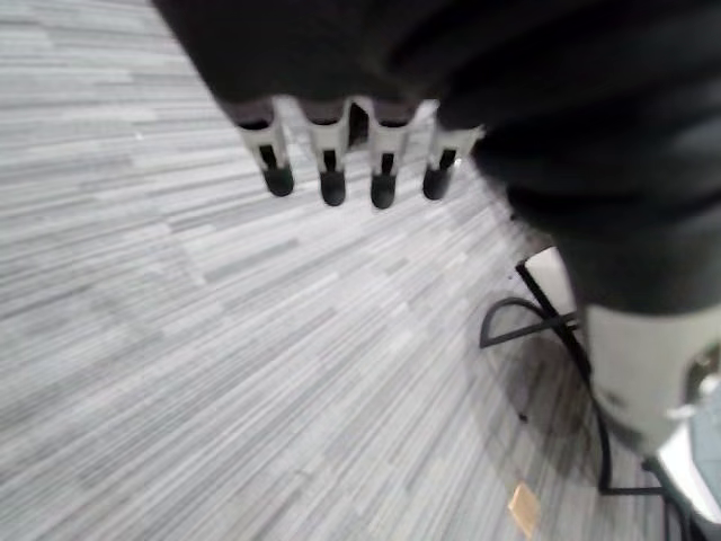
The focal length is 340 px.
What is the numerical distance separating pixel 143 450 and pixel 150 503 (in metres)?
0.062

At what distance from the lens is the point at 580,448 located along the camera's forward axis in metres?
1.065

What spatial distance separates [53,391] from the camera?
1.332 feet

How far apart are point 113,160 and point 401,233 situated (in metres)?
0.650

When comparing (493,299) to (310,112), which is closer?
(310,112)

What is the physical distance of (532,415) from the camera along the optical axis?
38.47 inches

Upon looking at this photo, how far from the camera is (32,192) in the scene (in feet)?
1.558

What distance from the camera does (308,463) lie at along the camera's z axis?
0.547m

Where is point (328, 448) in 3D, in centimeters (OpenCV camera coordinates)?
(-7.0, 28.2, 57.7)

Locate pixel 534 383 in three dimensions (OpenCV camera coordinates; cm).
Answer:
(50.8, 31.7, 105.5)

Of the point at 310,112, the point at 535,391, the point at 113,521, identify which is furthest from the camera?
the point at 535,391

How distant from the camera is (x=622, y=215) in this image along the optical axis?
80 mm

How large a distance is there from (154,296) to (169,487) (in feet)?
0.857

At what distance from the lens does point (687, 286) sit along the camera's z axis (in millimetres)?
95

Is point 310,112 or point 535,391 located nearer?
point 310,112

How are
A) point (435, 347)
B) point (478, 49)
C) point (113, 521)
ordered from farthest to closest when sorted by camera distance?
1. point (435, 347)
2. point (113, 521)
3. point (478, 49)

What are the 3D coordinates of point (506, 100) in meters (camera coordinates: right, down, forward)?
(0.025, -0.032, 0.062)

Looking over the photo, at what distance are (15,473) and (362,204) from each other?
77.7 centimetres

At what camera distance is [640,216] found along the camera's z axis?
0.259 ft

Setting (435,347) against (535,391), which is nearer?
(435,347)

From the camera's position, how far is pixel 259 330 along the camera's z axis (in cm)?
59.1

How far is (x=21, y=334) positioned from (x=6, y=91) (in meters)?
0.383

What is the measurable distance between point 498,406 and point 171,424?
76.4cm
